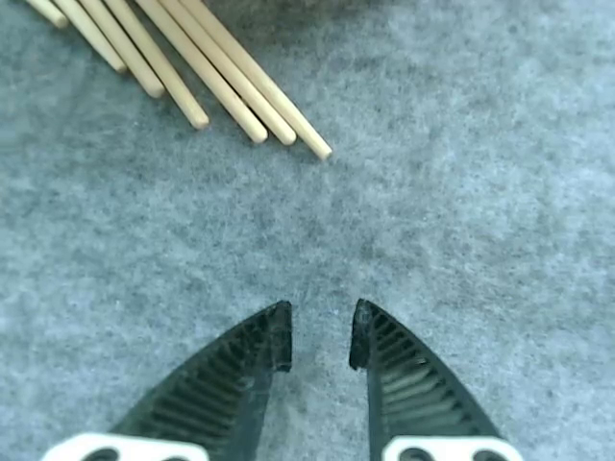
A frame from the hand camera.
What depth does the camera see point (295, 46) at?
Approximately 0.151 metres.

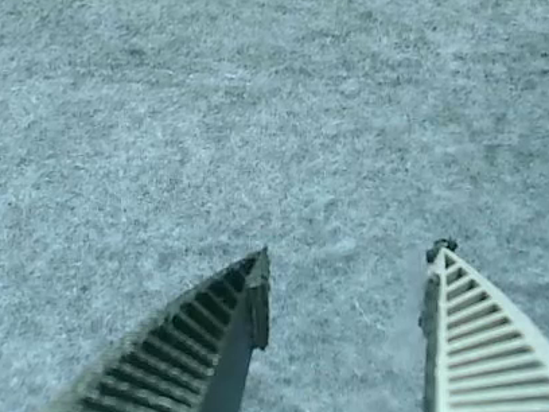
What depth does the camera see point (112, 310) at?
Approximately 0.184 metres.

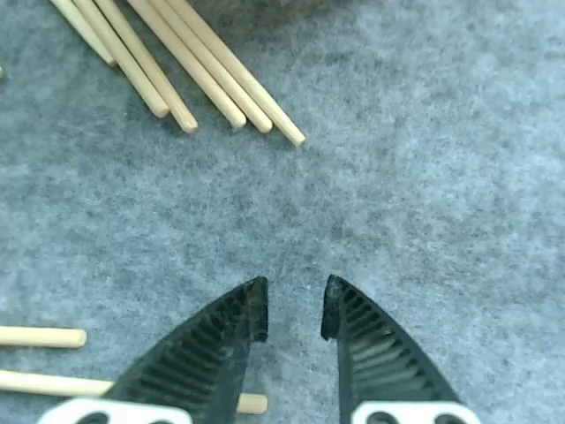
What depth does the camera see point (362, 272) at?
Approximately 0.139 metres.

